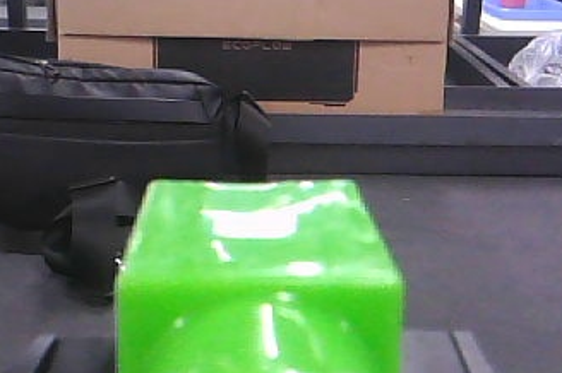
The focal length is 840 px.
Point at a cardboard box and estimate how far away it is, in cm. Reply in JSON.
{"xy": [317, 19], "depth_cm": 96.3}
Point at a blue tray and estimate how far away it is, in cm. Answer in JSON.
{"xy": [523, 14], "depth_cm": 222.6}
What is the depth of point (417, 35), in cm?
97.4
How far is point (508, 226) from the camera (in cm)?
87.3
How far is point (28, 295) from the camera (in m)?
0.726
